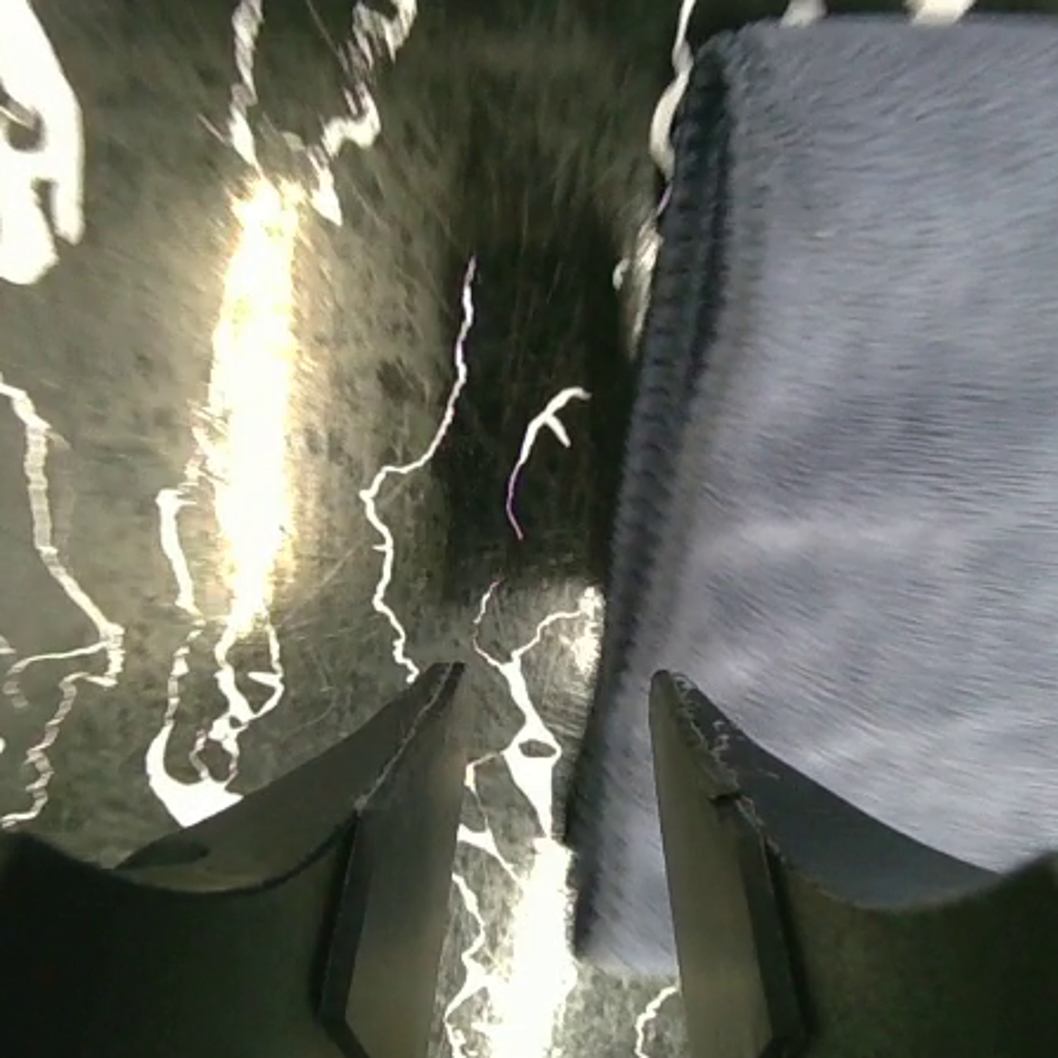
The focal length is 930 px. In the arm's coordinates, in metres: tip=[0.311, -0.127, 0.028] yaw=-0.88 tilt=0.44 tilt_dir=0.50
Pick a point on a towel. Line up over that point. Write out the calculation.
Towel: at (973, 498)
Where the gripper would land: (548, 632)
Offset right in the image ~ 0.076 m
Offset up in the image ~ 0.026 m
Image right, in the arm's axes = (cos(yaw), sin(yaw)) = (cos(-0.88), sin(-0.88)) = (0.637, -0.771)
Image up, in the arm's axes = (-sin(yaw), cos(yaw)) = (0.771, 0.637)
Move = offset right * image right + offset up * image up = 0.076 * (0.637, -0.771) + 0.026 * (0.771, 0.637) = (0.068, -0.042) m
Goal = tip + move = (0.311, -0.127) + (0.068, -0.042) = (0.379, -0.169) m
Length of the move = sqrt(0.068**2 + (-0.042)**2) = 0.080 m
Already lined up (within 0.02 m)? 0.080 >= 0.02, so no
